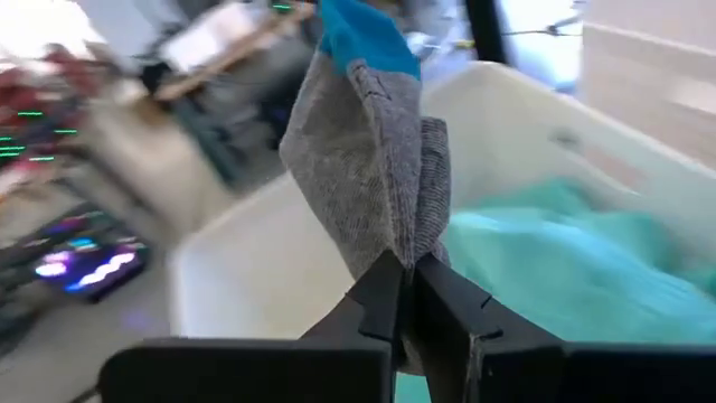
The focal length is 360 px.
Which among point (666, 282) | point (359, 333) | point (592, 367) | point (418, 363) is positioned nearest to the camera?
point (592, 367)

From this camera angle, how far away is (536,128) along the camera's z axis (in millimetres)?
340

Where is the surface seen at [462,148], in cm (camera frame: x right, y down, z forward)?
(11.6, -6.5, 41.5)

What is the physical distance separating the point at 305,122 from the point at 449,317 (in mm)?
90

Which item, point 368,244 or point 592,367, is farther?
point 368,244

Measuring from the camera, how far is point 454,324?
0.064 m

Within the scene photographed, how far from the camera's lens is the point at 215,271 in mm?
348

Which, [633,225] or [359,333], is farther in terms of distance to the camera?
[633,225]

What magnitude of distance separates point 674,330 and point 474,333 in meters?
0.214

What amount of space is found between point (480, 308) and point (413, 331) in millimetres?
28

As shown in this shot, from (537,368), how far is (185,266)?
0.338m

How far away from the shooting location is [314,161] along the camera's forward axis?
12.9 cm

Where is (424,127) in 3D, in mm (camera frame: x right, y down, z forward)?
(20, -25, 117)

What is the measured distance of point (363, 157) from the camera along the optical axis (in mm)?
119

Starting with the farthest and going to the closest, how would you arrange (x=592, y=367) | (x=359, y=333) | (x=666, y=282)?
1. (x=666, y=282)
2. (x=359, y=333)
3. (x=592, y=367)

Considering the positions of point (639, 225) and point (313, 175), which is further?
point (639, 225)

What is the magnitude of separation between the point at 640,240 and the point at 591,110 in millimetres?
104

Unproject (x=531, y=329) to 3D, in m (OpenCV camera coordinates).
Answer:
(0.029, 0.021, 0.060)

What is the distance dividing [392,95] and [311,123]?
0.033 metres

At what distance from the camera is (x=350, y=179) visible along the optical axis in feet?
0.392

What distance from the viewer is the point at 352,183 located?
0.390ft

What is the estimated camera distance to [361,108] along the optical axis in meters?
0.124

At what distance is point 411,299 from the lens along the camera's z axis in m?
0.093
